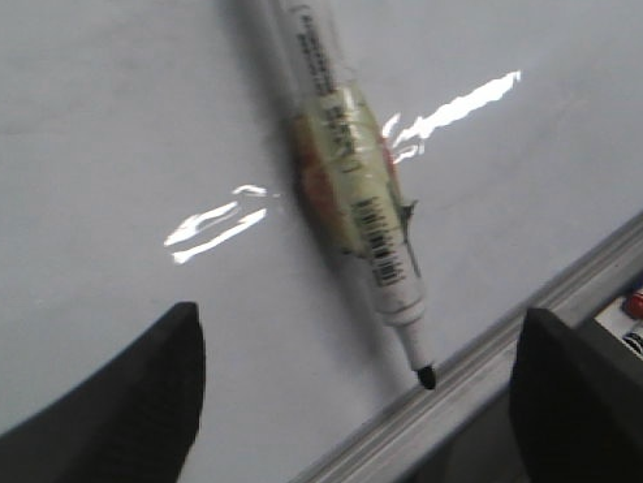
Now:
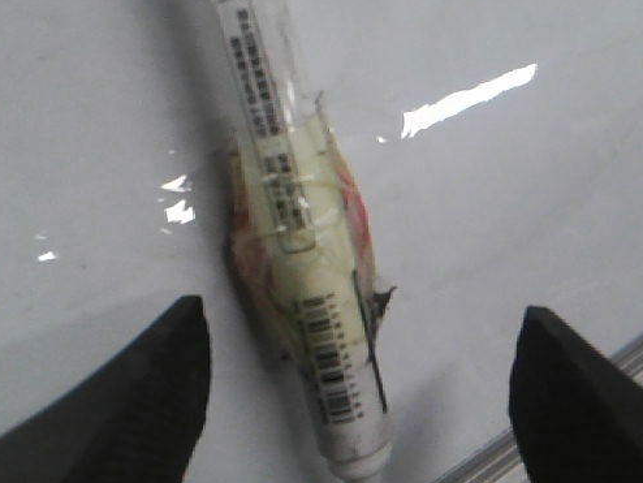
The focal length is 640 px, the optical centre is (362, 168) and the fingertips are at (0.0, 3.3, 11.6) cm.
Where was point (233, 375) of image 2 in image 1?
[308, 274]
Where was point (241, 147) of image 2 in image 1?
[306, 107]
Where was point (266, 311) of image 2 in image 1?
[330, 220]
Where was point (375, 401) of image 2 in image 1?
[412, 269]
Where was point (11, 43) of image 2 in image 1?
[153, 54]
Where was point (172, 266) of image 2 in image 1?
[261, 199]
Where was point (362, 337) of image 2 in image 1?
[399, 226]
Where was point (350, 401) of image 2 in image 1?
[395, 268]
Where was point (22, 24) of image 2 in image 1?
[159, 41]
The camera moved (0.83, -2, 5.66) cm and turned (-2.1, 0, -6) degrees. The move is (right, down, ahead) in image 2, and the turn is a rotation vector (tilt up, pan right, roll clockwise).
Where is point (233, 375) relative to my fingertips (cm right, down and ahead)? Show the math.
Match in image 1: (308, 274)
Lens distortion: small
With the camera's turn undone = (308, 274) rotated by (2.1, 0, 6) degrees = (299, 244)
Disparity in y = 244 - 375 = -131 px
Pixels from centre = 244 - 168 = 76 px
Depth = (focal length × move down - pixels from centre × move ahead) / disparity = (640 × (-2) - 76 × 5.66) / (-131) = (-1280 - 430.16) / (-131) = -1710.16 / (-131) = 13.1 cm
Right of the camera = (x - centre x) × depth / focal length = (233 - 362) × 13.1 / 640 = -2.6 cm
Down from the camera = (y - centre y) × depth / focal length = (375 - 168) × 13.1 / 640 = 4.2 cm
Offset = (right, down, depth) - fingertips = (-2.6, 4.2, 13.1) - (0.0, 3.3, 11.6) = (-2.6, 0.9, 1.5) cm
Would closing now pinch that exact spot? maybe
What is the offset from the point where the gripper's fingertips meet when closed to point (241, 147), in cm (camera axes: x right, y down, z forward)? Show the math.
Match in image 1: (306, 107)
Lens distortion: small
With the camera's turn undone = (306, 107) rotated by (2.1, 0, 6) degrees = (314, 78)
Disparity in x = 314 - 241 = 73 px
Pixels from centre = 314 - 362 = -48 px
Depth = (focal length × move right - pixels from centre × move ahead) / disparity = (640 × 0.83 - (-48) × 5.66) / 73 = (531.2 - (-271.68)) / 73 = 802.88 / 73 = 11.0 cm
Right of the camera = (x - centre x) × depth / focal length = (241 - 362) × 11.0 / 640 = -2.1 cm
Down from the camera = (y - centre y) × depth / focal length = (147 - 168) × 11.0 / 640 = -0.4 cm
Offset = (right, down, depth) - fingertips = (-2.1, -0.4, 11.0) - (0.0, 3.3, 11.6) = (-2.1, -3.7, -0.6) cm
Would closing now pinch that exact spot? no
